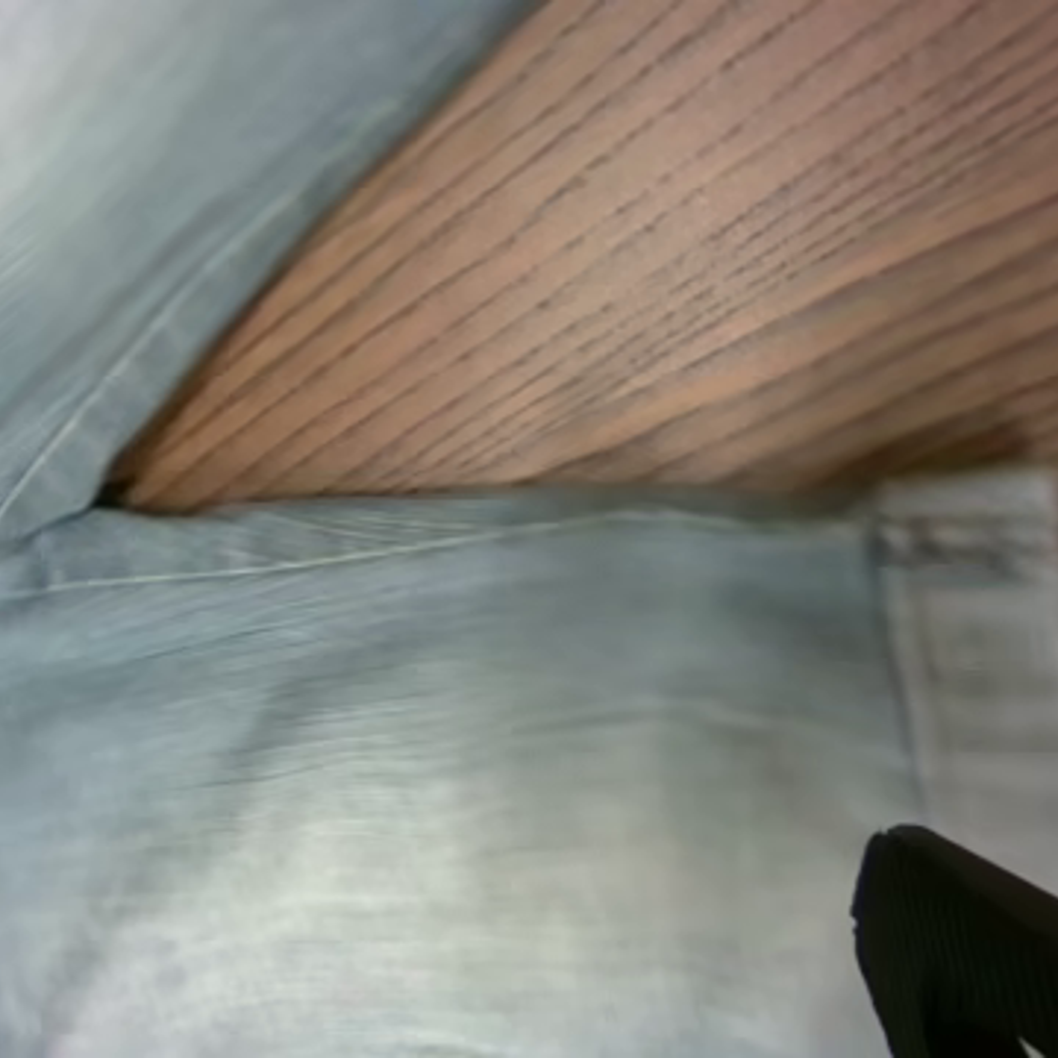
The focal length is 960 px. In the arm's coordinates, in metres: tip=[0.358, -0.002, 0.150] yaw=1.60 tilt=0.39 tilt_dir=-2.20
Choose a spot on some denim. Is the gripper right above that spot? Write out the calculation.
Denim: at (407, 777)
Going straight down, the gripper lands at: (607, 549)
Gap right in the image: about -0.054 m
Gap up in the image: about -0.071 m
Image right, in the arm's axes = (cos(yaw), sin(yaw)) = (cos(1.60), sin(1.60)) = (-0.029, 1.000)
Image up, in the arm's axes = (-sin(yaw), cos(yaw)) = (-1.000, -0.029)
Move = gap right * image right + gap up * image up = -0.054 * (-0.029, 1.000) + (-0.071) * (-1.000, -0.029) = (0.073, -0.052) m
Goal = tip + move = (0.358, -0.002) + (0.073, -0.052) = (0.431, -0.054) m
Length of the move = sqrt(0.073^2 + (-0.052)^2) = 0.090 m
Lined up (within 0.02 m)? 0.090 >= 0.02, so no
